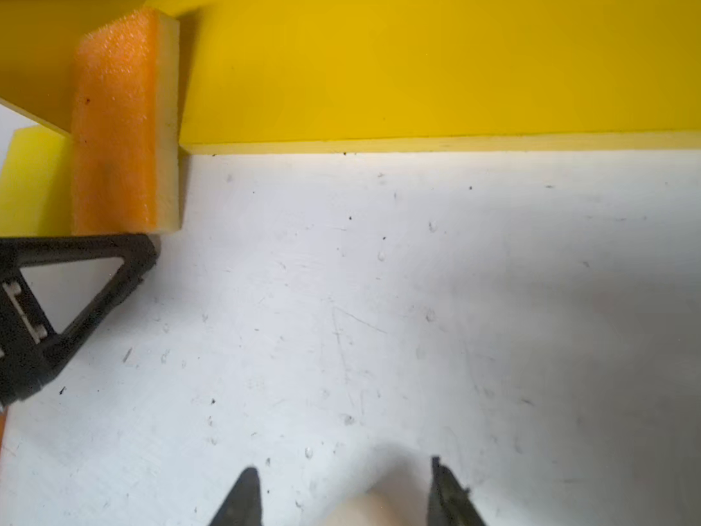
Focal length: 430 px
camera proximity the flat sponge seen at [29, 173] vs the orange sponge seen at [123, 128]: The orange sponge.
